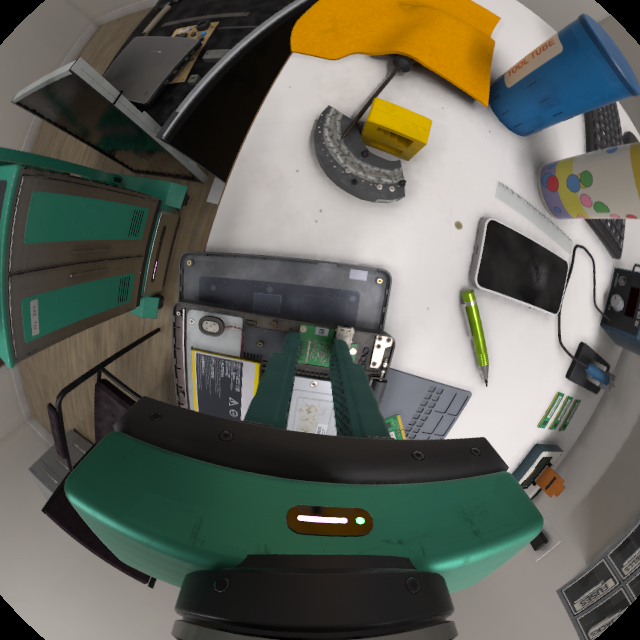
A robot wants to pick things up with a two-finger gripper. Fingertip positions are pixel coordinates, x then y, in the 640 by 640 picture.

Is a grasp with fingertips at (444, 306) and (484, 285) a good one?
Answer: No

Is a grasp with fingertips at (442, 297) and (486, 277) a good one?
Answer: No

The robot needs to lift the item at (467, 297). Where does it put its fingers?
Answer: [[462, 350], [489, 334]]

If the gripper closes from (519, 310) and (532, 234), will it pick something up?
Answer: Yes

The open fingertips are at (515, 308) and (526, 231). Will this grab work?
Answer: Yes

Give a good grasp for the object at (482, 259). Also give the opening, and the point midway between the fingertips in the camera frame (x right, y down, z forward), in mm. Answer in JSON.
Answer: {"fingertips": [[516, 309], [531, 233]], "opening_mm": 90, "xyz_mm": [231, -55, 217]}

